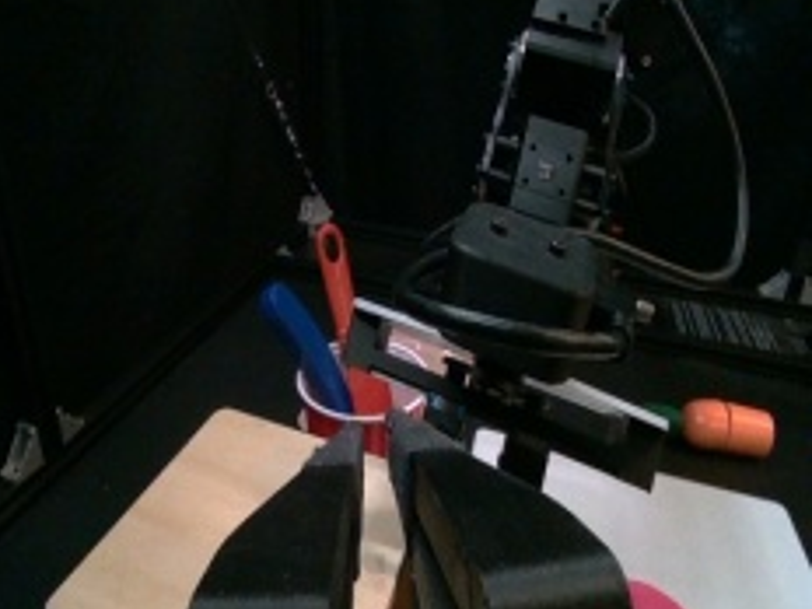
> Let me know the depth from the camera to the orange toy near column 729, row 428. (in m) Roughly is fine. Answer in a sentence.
The distance between the lens and the orange toy near column 729, row 428 is 0.50 m.
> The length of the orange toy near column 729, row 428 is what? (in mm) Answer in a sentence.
The object referred to as the orange toy near column 729, row 428 is roughly 82 mm long.
